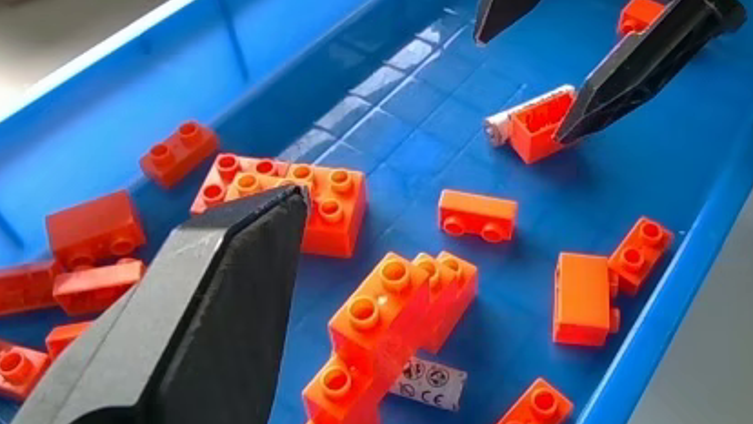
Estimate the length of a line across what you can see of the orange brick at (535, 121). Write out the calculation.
Physical size ≈ 2.4 cm
Edges: (527, 102), (549, 154)
Size in the image = √((549 - 527)² + (154 - 102)²) = 56 px
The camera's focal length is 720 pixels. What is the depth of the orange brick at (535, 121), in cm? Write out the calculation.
Distance = focal length × physical size / size in the image = 720 × 2.4 / 56 = 30.9 cm
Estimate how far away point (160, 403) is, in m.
0.060
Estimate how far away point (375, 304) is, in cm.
20.4
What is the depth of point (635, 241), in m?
0.273
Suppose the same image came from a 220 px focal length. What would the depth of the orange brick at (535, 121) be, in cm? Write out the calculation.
Distance = focal length × physical size / size in the image = 220 × 2.4 / 56 = 9.4 cm
